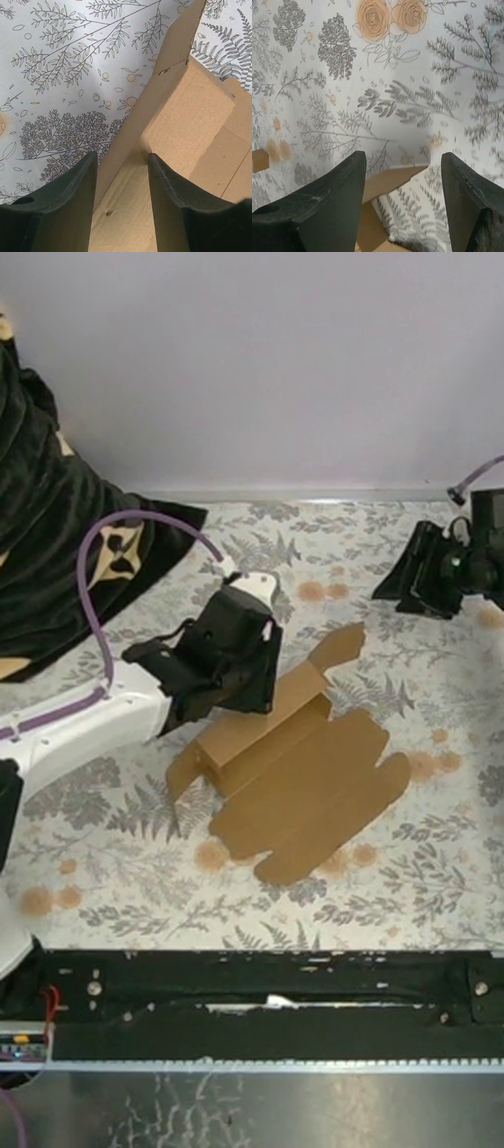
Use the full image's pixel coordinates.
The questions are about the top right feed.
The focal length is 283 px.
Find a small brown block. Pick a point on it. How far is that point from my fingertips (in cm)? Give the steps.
Where the fingertips would meet: at (403, 156), depth ≈ 14.9 cm
Small brown block: at (256, 159), depth ≈ 42.5 cm
Forward = object depth - fingertip depth = 42.5 - 14.9 = 27.6 cm
Right of the fingertips ≈ -22.4 cm
Down from the fingertips ≈ 4.0 cm
Total distance = √(forward² + right² + down²) = √(27.6² + (-22.4)² + 4.0²) = 35.8 cm
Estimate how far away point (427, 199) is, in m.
0.248
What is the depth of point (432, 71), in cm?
21.5
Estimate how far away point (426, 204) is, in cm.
25.1
